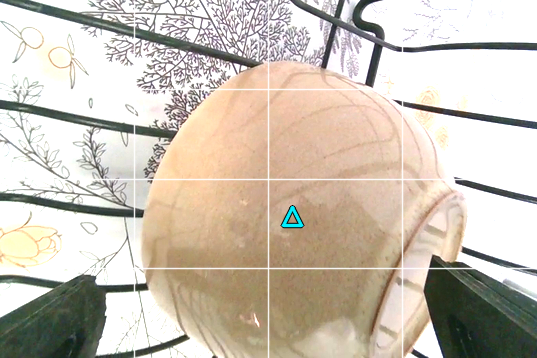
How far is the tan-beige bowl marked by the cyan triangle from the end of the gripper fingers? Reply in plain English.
That's about 2.8 cm.
